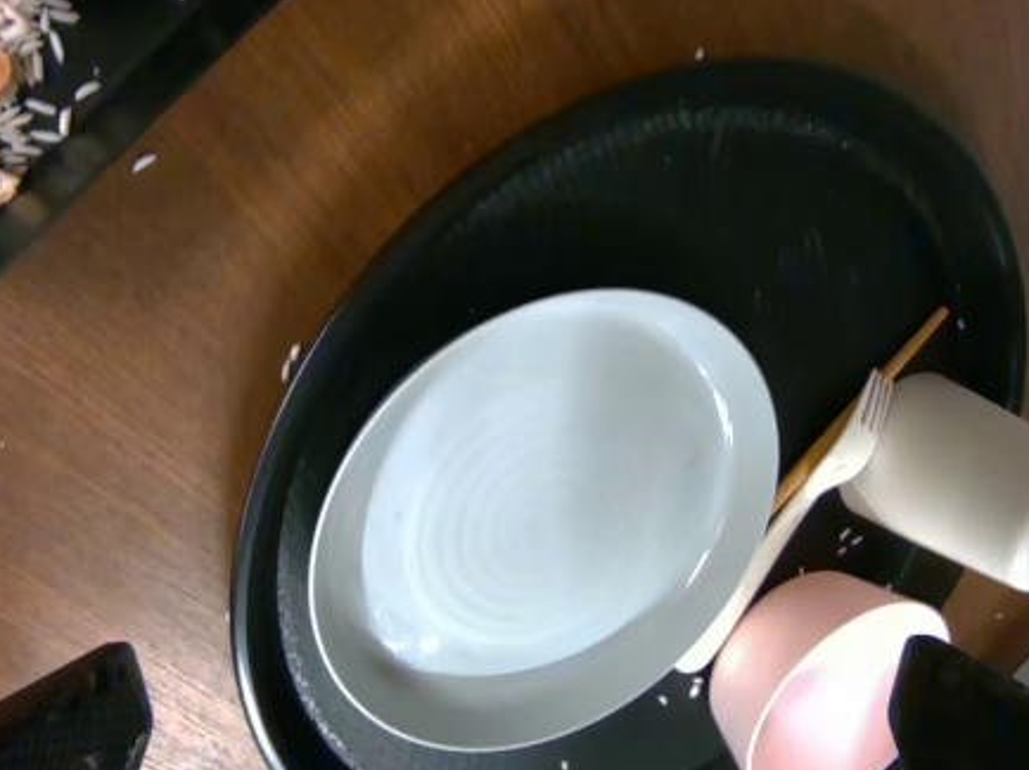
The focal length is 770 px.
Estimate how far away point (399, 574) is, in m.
0.273
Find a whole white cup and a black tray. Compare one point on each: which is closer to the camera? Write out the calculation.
Whole white cup: pixel (975, 482), depth ≈ 30.9 cm
Black tray: pixel (748, 185), depth ≈ 27.4 cm
Compare the depths: 27.4 < 30.9
Closer: black tray
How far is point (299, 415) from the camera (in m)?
0.219
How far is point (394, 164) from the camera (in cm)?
22.5
